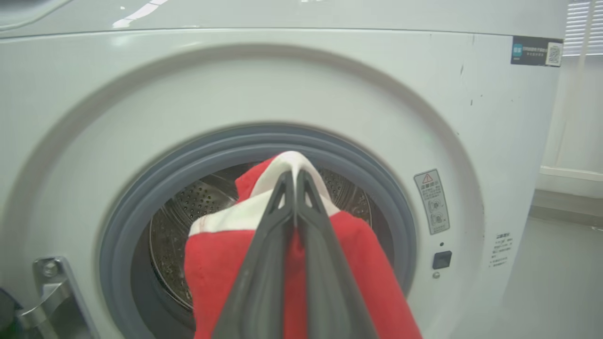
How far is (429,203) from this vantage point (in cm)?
25.3

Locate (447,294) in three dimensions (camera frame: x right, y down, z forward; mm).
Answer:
(193, 172, 294)

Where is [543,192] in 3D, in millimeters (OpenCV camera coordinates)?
(1519, 181, 1360)

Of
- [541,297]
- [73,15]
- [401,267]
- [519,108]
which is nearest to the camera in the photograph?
[73,15]

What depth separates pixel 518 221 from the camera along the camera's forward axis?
0.847 feet

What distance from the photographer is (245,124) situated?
20.0 centimetres

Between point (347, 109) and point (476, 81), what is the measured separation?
12.0 cm

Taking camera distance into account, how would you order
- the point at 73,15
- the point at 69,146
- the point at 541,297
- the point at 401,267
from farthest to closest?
the point at 541,297, the point at 401,267, the point at 69,146, the point at 73,15

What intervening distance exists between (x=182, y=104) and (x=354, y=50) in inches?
5.67

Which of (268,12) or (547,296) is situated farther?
(547,296)

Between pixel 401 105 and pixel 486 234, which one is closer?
pixel 401 105

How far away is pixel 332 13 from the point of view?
0.564ft

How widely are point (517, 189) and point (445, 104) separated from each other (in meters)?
0.14

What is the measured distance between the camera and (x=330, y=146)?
21.4 cm

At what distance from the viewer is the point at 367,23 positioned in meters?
0.18

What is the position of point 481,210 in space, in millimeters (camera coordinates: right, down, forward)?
(198, 51, 245)

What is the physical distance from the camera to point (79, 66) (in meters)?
0.16

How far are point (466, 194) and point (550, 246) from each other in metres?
1.23

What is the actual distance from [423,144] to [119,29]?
0.27 metres

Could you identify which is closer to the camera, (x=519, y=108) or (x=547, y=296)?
(x=519, y=108)

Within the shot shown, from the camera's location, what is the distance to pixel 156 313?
0.27 metres

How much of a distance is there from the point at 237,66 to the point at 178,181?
111mm

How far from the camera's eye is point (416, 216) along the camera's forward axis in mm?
256
